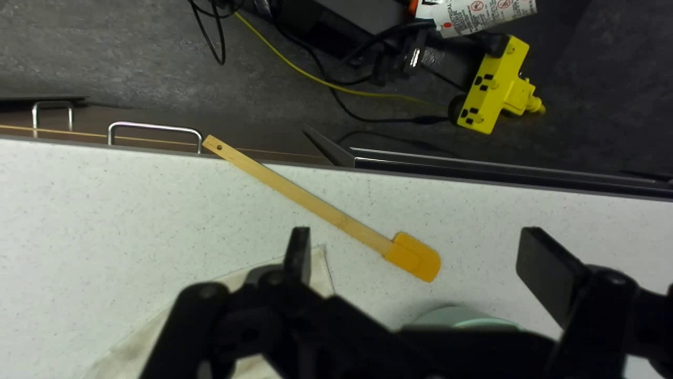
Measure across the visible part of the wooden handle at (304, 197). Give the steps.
Real size ≈ 22.1 cm
Edges: (206, 138), (389, 249)
Apparent size = √((389 − 206)² + (249 − 138)²) = 214 px
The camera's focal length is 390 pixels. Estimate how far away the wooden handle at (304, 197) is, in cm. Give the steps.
Depth = focal length × real size ÷ apparent size = 390 × 22.1 ÷ 214 = 40.3 cm
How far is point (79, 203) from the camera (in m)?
0.364
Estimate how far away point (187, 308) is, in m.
0.102
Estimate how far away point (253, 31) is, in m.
1.096
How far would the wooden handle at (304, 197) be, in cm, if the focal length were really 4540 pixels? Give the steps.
Depth = focal length × real size ÷ apparent size = 4540 × 22.1 ÷ 214 = 468.9 cm
